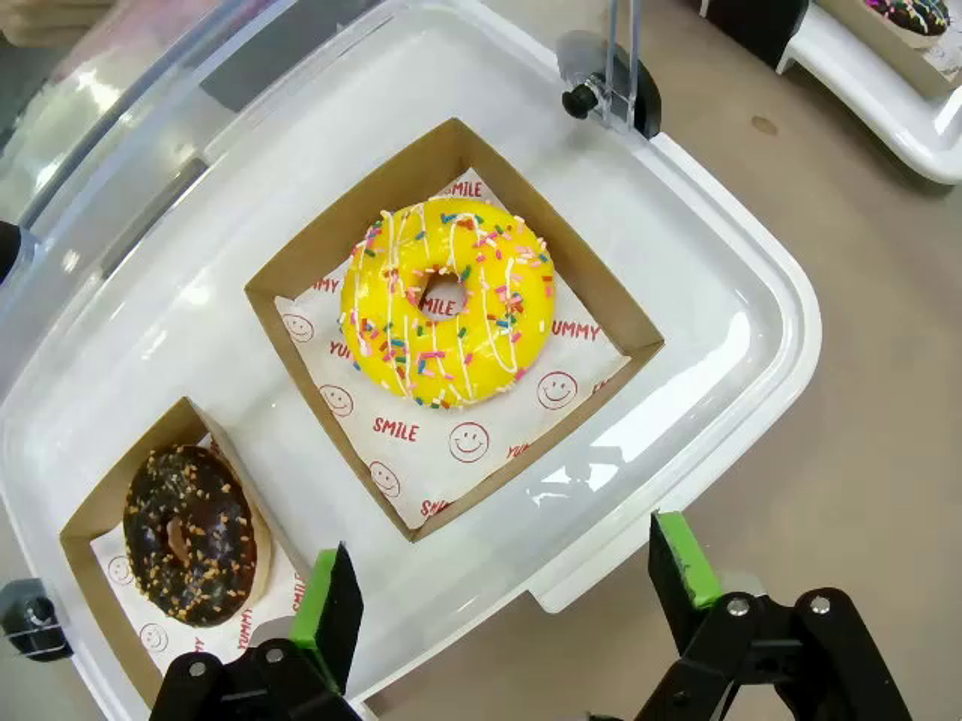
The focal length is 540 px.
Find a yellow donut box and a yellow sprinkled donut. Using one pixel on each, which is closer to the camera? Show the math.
Yellow donut box: at (426, 165), depth ≈ 24.6 cm
Yellow sprinkled donut: at (445, 364), depth ≈ 21.4 cm
Compare the depths: 21.4 < 24.6
Answer: yellow sprinkled donut
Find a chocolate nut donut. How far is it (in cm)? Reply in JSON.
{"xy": [199, 541], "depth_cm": 21.5}
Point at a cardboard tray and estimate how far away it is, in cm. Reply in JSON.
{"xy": [896, 59], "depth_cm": 21.4}
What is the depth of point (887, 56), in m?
0.218
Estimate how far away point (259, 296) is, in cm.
24.0
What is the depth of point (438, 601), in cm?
23.1
